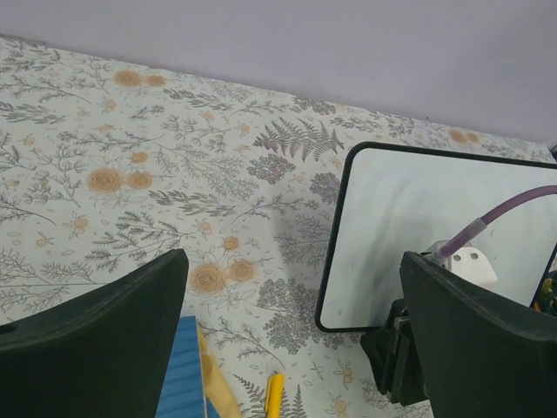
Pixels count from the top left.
- Distance of the surface at 382,244 from the lens? [cm] Answer in a sentence.
- The surface at 382,244 sits 37.3 cm from the camera.
- Kindly provide the distance between the surface at 375,151 and the surface at 455,182. [cm] Answer in a sentence.
- The surface at 455,182 lies at a distance from the surface at 375,151 of about 9.7 cm.
- Check whether the distance from the camera to the surface at 74,106 is below 71 cm.
- yes
- I want the one farther from the camera, the surface at 455,182 or the surface at 415,91. Answer in a sentence.
- Of the pair the surface at 455,182 and the surface at 415,91, the one farther out is the surface at 415,91.
- Which of the surface at 133,353 or the surface at 375,151 is the shorter distance from the camera? Answer in a sentence.
- When the surface at 133,353 and the surface at 375,151 are compared by distance to the camera, the closer is the surface at 133,353.
